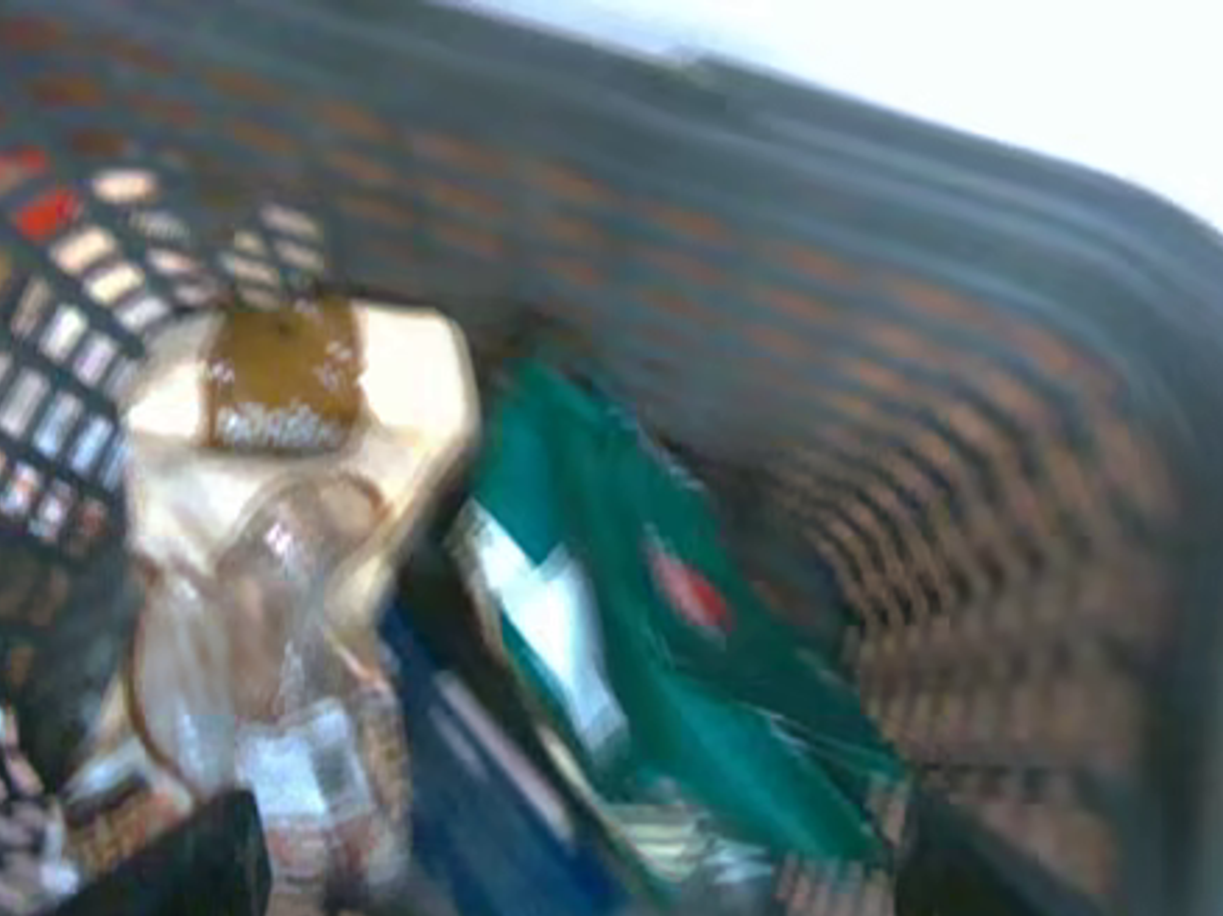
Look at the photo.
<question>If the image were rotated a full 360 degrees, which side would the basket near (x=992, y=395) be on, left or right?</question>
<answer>Right.</answer>
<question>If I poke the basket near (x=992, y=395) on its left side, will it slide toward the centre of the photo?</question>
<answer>No.</answer>
